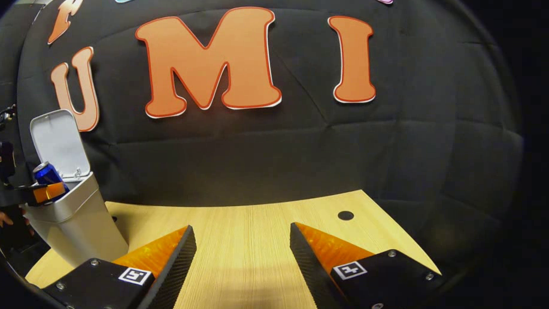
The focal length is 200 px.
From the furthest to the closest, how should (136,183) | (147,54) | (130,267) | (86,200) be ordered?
(136,183) > (147,54) > (86,200) > (130,267)

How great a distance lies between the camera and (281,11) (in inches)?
17.19

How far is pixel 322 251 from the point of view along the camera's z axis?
4.25 inches

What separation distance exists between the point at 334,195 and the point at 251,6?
87.2cm

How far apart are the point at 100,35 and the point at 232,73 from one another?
1.665 feet

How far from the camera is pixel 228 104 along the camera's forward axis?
1.766ft

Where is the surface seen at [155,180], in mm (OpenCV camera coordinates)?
(-433, 117, 607)

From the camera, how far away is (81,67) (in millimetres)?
328

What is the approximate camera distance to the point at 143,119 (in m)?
0.494

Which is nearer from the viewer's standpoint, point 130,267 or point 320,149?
point 130,267

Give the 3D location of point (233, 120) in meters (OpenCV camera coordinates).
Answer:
(-0.122, -0.118, 0.565)

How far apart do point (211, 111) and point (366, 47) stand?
606 millimetres

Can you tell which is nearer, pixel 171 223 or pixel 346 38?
pixel 346 38

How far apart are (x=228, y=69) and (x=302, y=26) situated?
287 mm

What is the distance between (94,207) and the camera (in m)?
0.323

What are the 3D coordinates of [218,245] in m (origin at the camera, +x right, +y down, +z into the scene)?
(-0.168, 0.349, 0.556)

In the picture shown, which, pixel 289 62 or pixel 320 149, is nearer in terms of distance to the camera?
pixel 289 62

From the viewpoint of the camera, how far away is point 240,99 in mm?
538

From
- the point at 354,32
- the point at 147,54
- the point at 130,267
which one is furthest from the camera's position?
the point at 354,32

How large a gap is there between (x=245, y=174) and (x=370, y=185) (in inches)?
23.50

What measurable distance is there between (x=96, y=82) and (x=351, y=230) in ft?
3.470

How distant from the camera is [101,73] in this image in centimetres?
37.5

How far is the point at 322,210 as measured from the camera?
732 millimetres
